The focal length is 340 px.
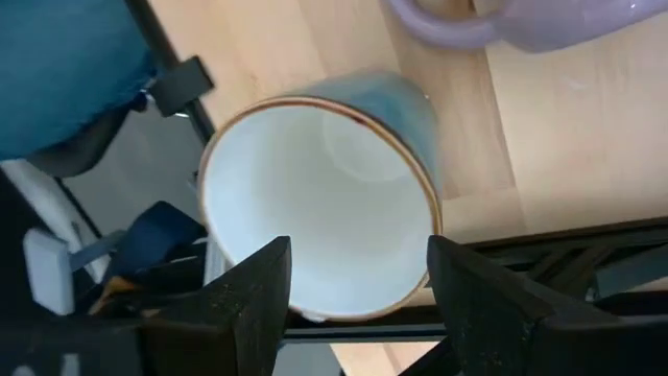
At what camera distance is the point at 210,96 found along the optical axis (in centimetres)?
25.2

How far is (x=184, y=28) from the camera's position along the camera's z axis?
0.234 metres

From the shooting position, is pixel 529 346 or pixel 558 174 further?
pixel 558 174

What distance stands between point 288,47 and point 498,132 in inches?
5.52

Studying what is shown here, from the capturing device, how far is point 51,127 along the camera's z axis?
37.6cm

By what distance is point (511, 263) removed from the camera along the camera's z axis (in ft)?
0.713

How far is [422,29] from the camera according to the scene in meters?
0.180

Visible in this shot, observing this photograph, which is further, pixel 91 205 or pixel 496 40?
pixel 91 205

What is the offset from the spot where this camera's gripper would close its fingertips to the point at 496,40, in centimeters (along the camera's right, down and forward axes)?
(7.2, -9.3, 5.8)

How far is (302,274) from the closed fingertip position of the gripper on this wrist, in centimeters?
5.4

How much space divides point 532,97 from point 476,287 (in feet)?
0.502

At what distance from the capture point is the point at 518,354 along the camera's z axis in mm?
64

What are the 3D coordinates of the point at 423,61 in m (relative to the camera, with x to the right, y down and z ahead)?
(0.054, -0.074, 0.196)

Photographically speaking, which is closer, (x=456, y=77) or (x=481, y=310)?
(x=481, y=310)

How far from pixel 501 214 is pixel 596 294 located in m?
0.066

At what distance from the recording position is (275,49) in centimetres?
22.1

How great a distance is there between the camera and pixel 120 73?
34.8 centimetres

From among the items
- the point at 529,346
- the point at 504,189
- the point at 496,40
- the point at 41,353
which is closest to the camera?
the point at 41,353

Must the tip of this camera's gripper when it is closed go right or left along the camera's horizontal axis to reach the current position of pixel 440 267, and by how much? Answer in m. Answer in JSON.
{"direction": "right", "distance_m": 0.021}

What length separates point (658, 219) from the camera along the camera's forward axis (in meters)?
0.192

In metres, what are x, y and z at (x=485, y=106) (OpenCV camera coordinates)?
(0.090, -0.048, 0.196)

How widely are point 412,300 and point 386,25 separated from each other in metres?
0.200

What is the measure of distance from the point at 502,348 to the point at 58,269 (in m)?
0.818

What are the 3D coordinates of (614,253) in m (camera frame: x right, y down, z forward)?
(0.159, 0.036, 0.188)

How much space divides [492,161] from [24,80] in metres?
0.424

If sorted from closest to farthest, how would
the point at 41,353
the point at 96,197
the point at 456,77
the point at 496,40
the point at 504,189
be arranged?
the point at 41,353 < the point at 496,40 < the point at 456,77 < the point at 504,189 < the point at 96,197

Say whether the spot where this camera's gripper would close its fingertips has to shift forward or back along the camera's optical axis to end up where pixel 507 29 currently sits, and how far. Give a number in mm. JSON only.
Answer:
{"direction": "forward", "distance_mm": 20}
